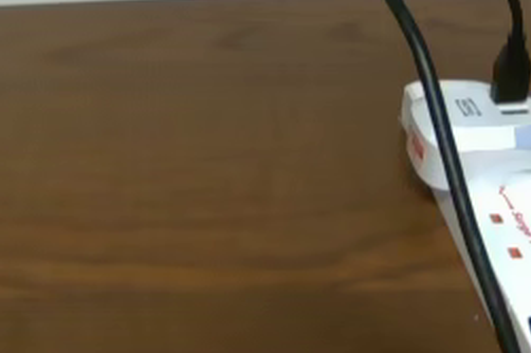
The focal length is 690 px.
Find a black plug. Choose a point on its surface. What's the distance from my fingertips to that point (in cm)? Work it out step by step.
Where the fingertips would meet: at (187, 348), depth: about 9.5 cm
Black plug: at (513, 75), depth: about 32.9 cm
Ahead = object depth - fingertip depth = 32.9 - 9.5 = 23.4 cm
Right of the fingertips: about 15.6 cm
Down from the fingertips: about -4.5 cm
Total distance = sqrt(ahead^2 + right^2 + down^2) = sqrt(23.4^2 + 15.6^2 + (-4.5)^2) = 28.5 cm
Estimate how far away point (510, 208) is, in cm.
31.5
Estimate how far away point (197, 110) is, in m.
0.454
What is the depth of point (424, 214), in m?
0.353
